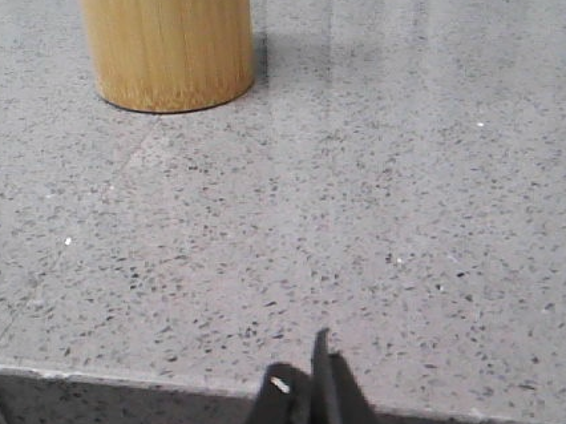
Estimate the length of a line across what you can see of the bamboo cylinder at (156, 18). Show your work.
Actual span: about 7.5 cm
Edge pixels: (84, 22), (249, 13)
Span in the image = sqrt((249 - 84)^2 + (22 - 13)^2) = 165 px
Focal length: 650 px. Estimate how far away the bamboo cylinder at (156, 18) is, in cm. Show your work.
Depth = focal length * actual span / span in the image = 650 * 7.5 / 165 = 29.5 cm
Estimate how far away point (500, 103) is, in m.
0.31
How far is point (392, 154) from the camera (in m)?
0.27
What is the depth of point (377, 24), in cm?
40.7
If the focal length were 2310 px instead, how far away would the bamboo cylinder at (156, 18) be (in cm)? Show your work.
Depth = focal length * actual span / span in the image = 2310 * 7.5 / 165 = 105.0 cm
